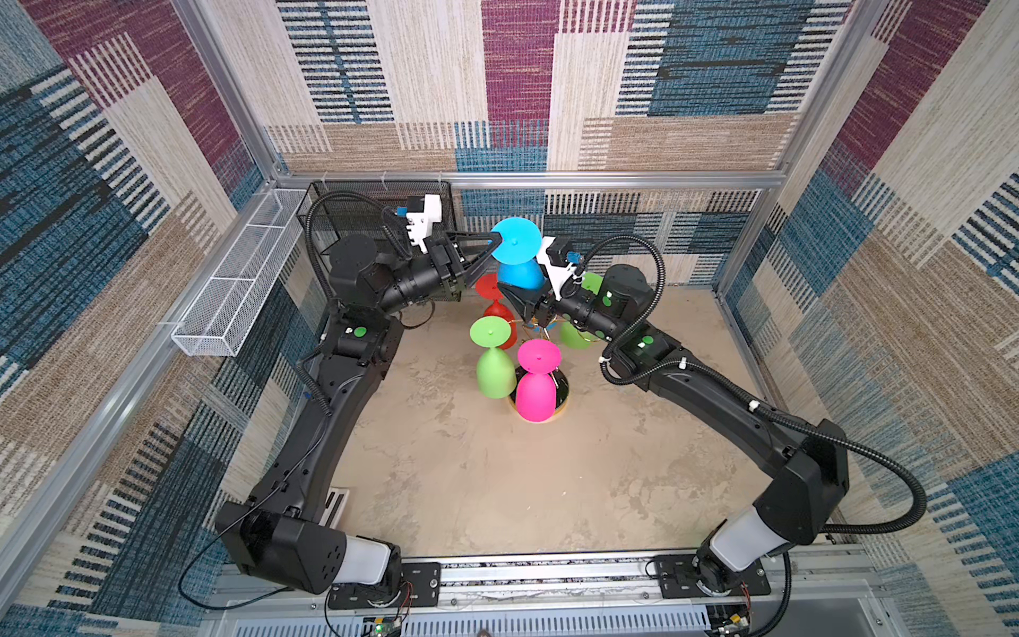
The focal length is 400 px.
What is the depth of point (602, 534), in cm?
80.3
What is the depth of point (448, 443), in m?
0.93
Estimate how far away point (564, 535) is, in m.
0.81
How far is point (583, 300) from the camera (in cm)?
60.7
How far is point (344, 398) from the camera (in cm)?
46.6
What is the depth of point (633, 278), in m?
0.54
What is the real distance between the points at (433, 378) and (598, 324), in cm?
56.6
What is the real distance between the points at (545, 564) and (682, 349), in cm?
51.2
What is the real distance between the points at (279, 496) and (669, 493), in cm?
74.7
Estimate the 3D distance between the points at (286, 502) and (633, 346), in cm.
45.5
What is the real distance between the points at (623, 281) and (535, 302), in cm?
13.2
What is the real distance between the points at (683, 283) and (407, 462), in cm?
95.8
